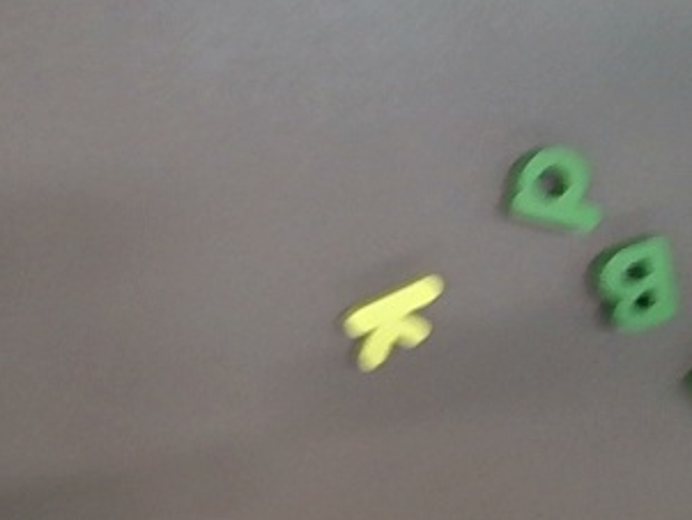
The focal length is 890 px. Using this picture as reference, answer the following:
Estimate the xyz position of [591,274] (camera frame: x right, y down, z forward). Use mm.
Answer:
(87, 6, 341)

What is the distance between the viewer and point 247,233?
30.5 centimetres

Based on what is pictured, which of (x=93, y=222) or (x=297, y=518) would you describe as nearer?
(x=93, y=222)

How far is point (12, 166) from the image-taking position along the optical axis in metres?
0.280

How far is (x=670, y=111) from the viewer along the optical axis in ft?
1.103

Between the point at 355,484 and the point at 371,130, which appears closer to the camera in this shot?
the point at 371,130

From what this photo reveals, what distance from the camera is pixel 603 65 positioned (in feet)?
1.071

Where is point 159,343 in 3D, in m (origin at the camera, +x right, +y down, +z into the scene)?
(-0.064, 0.029, 0.303)

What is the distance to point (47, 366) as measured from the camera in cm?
29.4

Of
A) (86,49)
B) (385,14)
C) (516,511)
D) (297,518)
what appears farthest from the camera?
(516,511)

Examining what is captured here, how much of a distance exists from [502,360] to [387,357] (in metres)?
0.044

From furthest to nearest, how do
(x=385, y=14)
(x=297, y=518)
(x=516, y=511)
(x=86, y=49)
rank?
(x=516, y=511)
(x=297, y=518)
(x=385, y=14)
(x=86, y=49)

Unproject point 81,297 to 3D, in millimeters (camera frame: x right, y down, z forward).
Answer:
(-89, 12, 293)

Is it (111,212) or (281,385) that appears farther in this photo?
(281,385)

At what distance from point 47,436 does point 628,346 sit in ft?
0.712

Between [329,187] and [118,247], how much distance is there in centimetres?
7.4

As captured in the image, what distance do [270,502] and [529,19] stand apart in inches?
7.45

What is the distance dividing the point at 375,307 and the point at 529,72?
0.093 m

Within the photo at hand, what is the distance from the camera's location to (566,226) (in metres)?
0.333

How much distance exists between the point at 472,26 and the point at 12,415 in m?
0.203

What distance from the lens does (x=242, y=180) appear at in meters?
0.301

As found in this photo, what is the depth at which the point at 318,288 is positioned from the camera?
12.38 inches

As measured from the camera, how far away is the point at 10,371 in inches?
11.44
